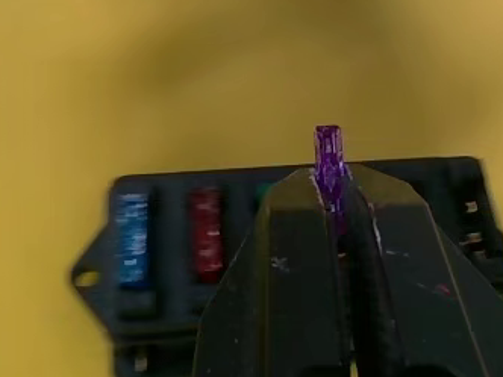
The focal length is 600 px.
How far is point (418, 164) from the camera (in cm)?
15.6
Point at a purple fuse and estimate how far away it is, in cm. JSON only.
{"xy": [329, 153], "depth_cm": 10.7}
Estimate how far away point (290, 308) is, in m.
0.063
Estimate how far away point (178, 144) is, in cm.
16.4
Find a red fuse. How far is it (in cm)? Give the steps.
Pixel: (205, 199)
Edge pixels: (204, 190), (209, 282)
Span in the image = √((209 - 204)² + (282 - 190)²) = 92 px
Physical span ≈ 2.1 cm
Depth = focal length · physical span / span in the image = 600 · 2.1 / 92 = 13.7 cm
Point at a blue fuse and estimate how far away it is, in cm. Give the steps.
Pixel: (131, 205)
Edge pixels: (131, 194), (133, 286)
Span in the image = √((133 - 131)² + (286 - 194)²) = 92 px
Physical span ≈ 2.1 cm
Depth = focal length · physical span / span in the image = 600 · 2.1 / 92 = 13.7 cm
